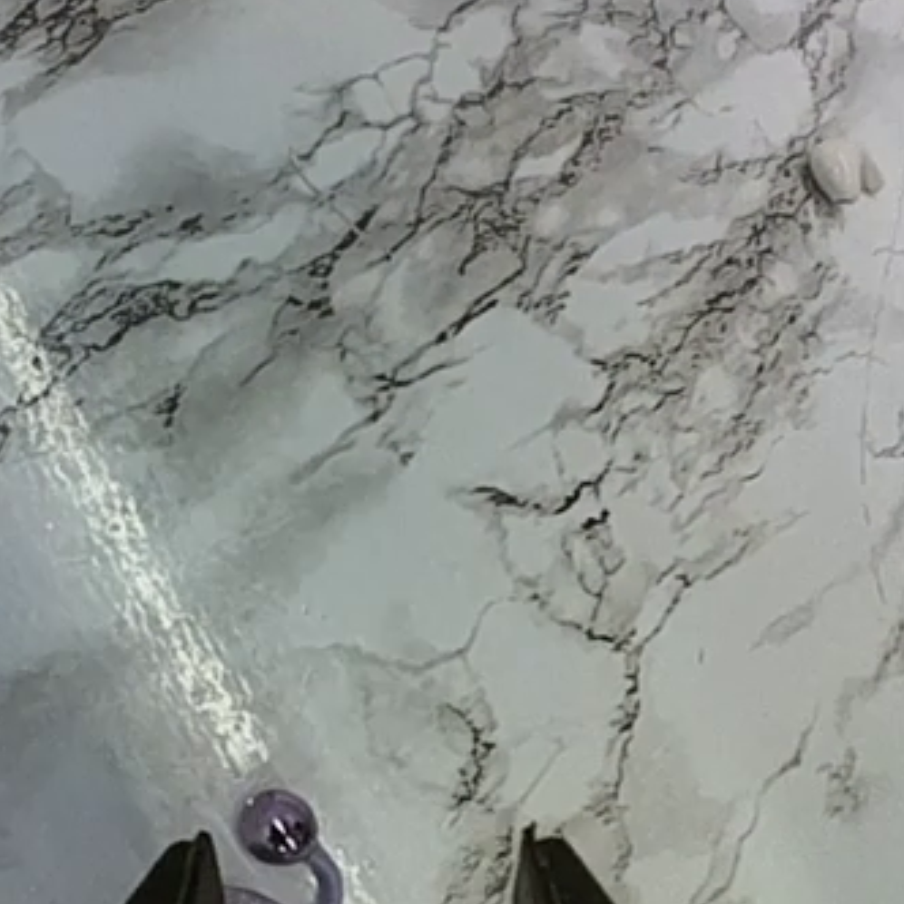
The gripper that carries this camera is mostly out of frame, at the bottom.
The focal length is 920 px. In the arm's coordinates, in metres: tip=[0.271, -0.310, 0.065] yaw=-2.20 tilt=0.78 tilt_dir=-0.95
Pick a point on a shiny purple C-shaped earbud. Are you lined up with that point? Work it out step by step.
Shiny purple C-shaped earbud: pixel (279, 823)
Spot straight below the gripper: (270, 818)
Gap right in the image: about 0.002 m
Gap up in the image: about -0.001 m
Image right, in the arm's axes = (cos(yaw), sin(yaw)) = (cos(-2.20), sin(-2.20)) = (-0.589, -0.808)
Image up, in the arm's axes = (-sin(yaw), cos(yaw)) = (0.808, -0.589)
Move = gap right * image right + gap up * image up = 0.002 * (-0.589, -0.808) + (-0.001) * (0.808, -0.589) = (-0.002, -0.001) m
Goal = tip + move = (0.271, -0.310) + (-0.002, -0.001) = (0.269, -0.311) m
Length of the move = sqrt((-0.002)^2 + (-0.001)^2) = 0.002 m
Lined up (within 0.02 m)? 0.002 < 0.02, so yes
